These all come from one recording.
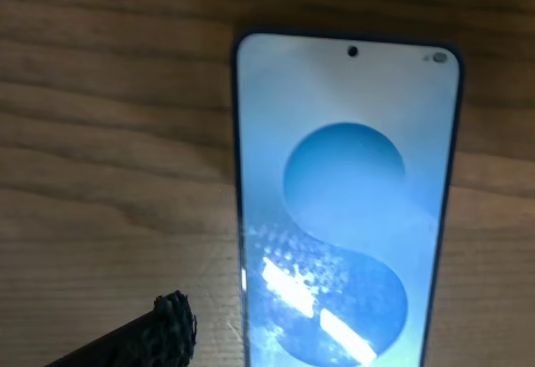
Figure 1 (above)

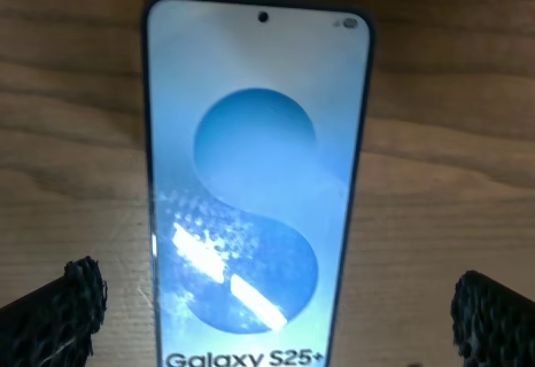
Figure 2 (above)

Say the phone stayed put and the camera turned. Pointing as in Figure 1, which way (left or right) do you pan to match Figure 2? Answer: Right.
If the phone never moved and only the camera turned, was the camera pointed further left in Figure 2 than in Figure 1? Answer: No.
